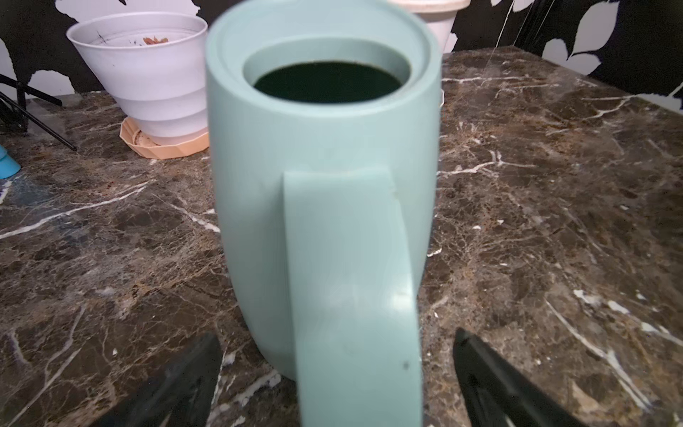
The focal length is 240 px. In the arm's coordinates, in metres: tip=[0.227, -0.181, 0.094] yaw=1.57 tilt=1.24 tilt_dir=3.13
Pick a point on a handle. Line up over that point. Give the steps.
Handle: at (333, 212)
Spot straight below the gripper: (331, 387)
Error right in the picture: about -0.003 m
Error up in the picture: about 0.010 m
Picture right, in the arm's axes = (cos(yaw), sin(yaw)) = (cos(1.57), sin(1.57)) = (0.001, 1.000)
Picture up, in the arm's axes = (-sin(yaw), cos(yaw)) = (-1.000, 0.001)
Move = error right * picture right + error up * picture up = -0.003 * (0.001, 1.000) + 0.010 * (-1.000, 0.001) = (-0.010, -0.003) m
Goal = tip + move = (0.227, -0.181) + (-0.010, -0.003) = (0.217, -0.184) m
Length of the move = sqrt((-0.010)^2 + (-0.003)^2) = 0.010 m
Lined up before moving (within 0.02 m)? 0.010 < 0.02, so yes
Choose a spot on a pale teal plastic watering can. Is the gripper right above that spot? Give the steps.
Pale teal plastic watering can: at (326, 172)
Spot straight below the gripper: (331, 387)
Error right in the picture: about -0.005 m
Error up in the picture: about 0.023 m
Picture right, in the arm's axes = (cos(yaw), sin(yaw)) = (cos(1.57), sin(1.57)) = (0.001, 1.000)
Picture up, in the arm's axes = (-sin(yaw), cos(yaw)) = (-1.000, 0.001)
Move = error right * picture right + error up * picture up = -0.005 * (0.001, 1.000) + 0.023 * (-1.000, 0.001) = (-0.023, -0.005) m
Goal = tip + move = (0.227, -0.181) + (-0.023, -0.005) = (0.204, -0.186) m
Length of the move = sqrt((-0.023)^2 + (-0.005)^2) = 0.024 m
Lined up (within 0.02 m)? 0.024 >= 0.02, so no
